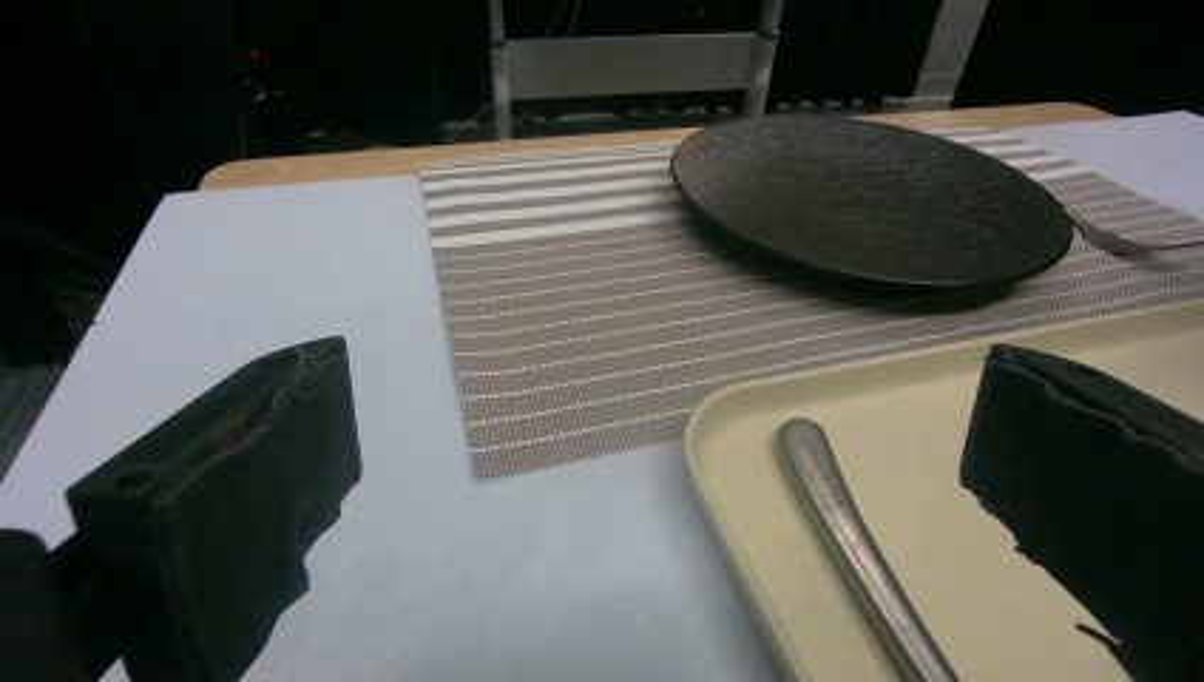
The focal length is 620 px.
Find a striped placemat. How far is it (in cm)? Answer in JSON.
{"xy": [611, 316], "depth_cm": 27.2}
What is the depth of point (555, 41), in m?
1.604
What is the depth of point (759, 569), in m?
0.175
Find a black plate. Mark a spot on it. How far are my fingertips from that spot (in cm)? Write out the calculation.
Where the fingertips would meet: at (654, 382), depth: about 11.4 cm
Black plate: at (867, 200), depth: about 35.5 cm
Ahead = object depth - fingertip depth = 35.5 - 11.4 = 24.1 cm
Right of the fingertips: about 14.4 cm
Down from the fingertips: about -8.9 cm
Straight-line distance = sqrt(ahead^2 + right^2 + down^2) = sqrt(24.1^2 + 14.4^2 + (-8.9)^2) = 29.5 cm
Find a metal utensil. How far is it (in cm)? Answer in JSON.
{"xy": [807, 458], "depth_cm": 20.1}
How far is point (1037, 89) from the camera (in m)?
1.231
